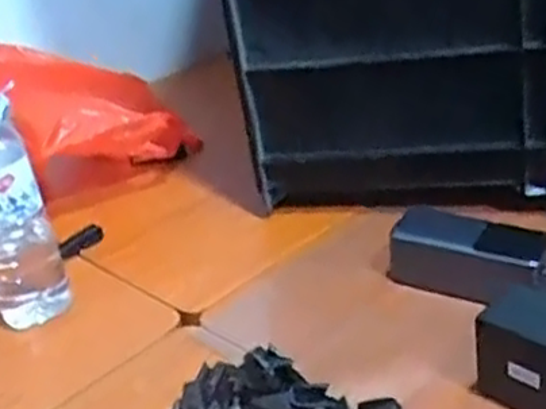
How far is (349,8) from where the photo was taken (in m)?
0.78

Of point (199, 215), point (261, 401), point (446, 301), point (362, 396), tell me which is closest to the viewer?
point (261, 401)

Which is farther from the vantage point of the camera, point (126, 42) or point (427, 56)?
point (126, 42)

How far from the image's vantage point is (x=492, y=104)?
0.77m

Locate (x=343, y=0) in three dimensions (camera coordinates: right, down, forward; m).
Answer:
(0.066, -0.189, 0.771)

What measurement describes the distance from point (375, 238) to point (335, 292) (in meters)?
0.09

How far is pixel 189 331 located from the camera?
2.275 ft

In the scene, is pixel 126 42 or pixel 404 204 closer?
pixel 404 204

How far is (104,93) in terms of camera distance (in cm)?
100.7

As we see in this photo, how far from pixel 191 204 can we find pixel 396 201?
8.61 inches

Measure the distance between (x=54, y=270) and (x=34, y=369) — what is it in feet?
0.33

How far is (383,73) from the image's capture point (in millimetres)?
778

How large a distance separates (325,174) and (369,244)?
10.0 cm

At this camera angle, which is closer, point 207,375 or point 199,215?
point 207,375

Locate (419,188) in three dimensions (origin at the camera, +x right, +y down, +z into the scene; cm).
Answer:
(14.4, -1.6, 82.2)

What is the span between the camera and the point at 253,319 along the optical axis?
0.69 meters

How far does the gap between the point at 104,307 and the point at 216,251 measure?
0.12 meters

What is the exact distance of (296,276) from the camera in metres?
0.73

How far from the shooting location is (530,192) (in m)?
0.80

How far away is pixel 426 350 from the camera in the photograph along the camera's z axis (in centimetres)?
64.5

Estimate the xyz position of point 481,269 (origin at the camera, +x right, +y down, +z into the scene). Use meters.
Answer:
(0.170, 0.053, 0.678)

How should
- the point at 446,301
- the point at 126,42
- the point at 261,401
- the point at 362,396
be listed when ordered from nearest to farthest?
the point at 261,401
the point at 362,396
the point at 446,301
the point at 126,42

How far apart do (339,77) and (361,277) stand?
200 millimetres
